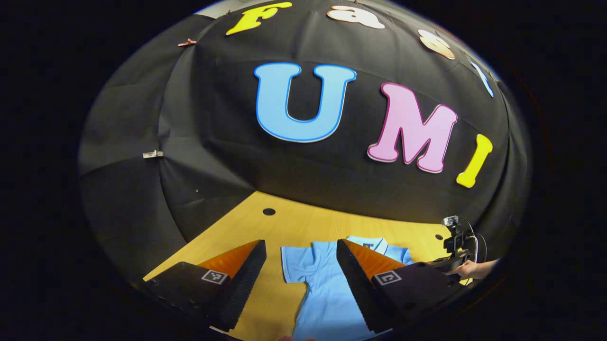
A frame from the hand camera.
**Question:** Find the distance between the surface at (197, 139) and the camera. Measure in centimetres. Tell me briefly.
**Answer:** 54.6 cm, roughly.

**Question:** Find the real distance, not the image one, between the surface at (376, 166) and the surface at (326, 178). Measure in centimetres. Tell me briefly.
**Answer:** Best guess: 19.2 cm.

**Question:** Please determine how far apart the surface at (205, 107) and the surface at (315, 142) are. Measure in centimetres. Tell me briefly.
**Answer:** Around 49.8 cm.

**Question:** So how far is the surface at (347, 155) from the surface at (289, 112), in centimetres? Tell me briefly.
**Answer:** Approximately 25.3 cm.

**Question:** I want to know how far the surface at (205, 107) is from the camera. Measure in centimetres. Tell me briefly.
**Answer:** Depth: 48.0 cm.

